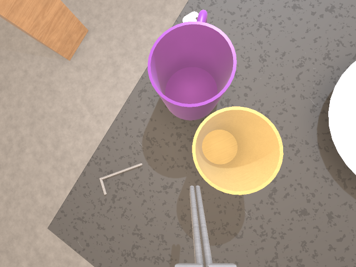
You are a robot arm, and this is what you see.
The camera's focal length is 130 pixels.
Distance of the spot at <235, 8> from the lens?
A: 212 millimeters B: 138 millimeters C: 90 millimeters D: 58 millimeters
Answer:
A
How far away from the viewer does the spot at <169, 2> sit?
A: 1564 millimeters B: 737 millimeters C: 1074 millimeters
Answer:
C
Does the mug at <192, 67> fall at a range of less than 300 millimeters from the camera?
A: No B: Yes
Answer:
B
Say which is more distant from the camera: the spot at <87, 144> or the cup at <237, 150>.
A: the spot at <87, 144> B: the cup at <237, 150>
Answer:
A
